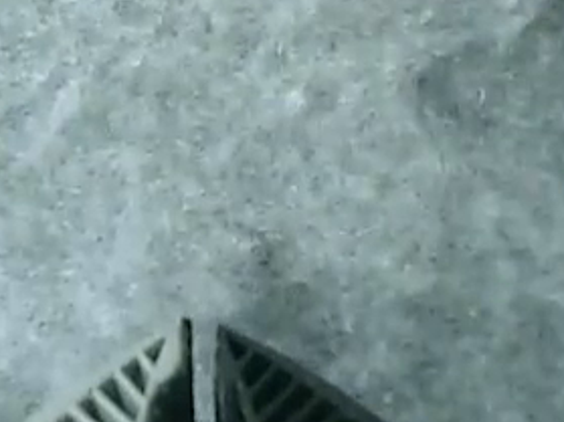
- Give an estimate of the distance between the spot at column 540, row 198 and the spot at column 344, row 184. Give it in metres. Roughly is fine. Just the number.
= 0.03
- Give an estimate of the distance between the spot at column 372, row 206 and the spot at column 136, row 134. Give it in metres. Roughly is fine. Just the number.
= 0.04
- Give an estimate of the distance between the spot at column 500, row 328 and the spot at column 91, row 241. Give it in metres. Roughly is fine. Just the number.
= 0.07
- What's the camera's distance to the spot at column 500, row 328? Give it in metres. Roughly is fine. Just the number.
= 0.15
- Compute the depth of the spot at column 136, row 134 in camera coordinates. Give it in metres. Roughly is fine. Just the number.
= 0.16
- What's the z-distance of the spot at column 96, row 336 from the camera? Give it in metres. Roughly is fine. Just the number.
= 0.15
